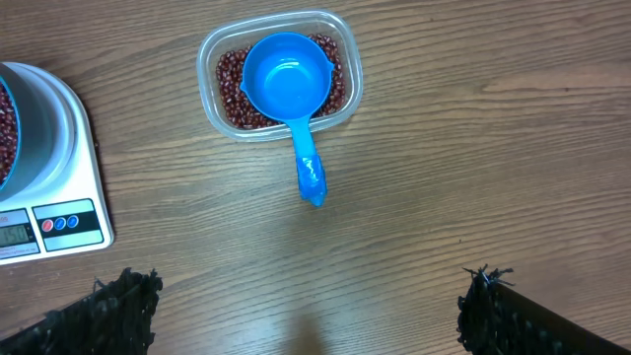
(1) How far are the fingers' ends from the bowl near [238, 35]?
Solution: I estimate 11.6in.
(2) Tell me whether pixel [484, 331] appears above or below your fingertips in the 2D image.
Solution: Pixel [484, 331] appears below the fingertips in the 2D image.
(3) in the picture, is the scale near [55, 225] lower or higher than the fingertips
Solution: The scale near [55, 225] is higher in the picture.
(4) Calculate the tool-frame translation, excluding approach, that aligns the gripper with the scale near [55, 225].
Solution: It's 11.7in to the left and 5.2in down.
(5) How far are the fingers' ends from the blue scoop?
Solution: I estimate 11.8in.
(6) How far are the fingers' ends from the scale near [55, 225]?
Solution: I estimate 15.8in.
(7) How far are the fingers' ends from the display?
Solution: I estimate 17.1in.
